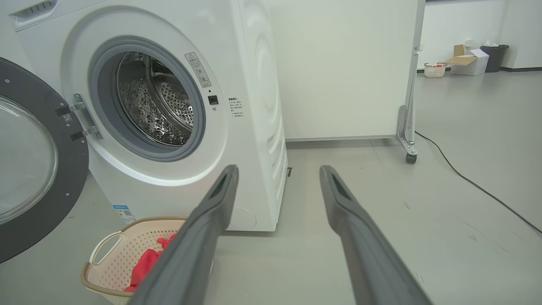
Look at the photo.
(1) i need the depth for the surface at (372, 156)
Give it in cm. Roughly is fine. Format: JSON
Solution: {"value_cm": 103}
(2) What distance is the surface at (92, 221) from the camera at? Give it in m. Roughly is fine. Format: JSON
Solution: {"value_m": 0.86}
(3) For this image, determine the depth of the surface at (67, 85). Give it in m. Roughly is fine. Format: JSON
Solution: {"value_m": 0.52}
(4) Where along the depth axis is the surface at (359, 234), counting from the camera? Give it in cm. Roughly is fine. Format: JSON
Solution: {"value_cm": 7}
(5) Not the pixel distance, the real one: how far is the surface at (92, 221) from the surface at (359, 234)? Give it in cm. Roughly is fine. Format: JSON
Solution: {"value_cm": 114}
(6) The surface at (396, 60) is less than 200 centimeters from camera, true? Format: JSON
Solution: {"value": true}
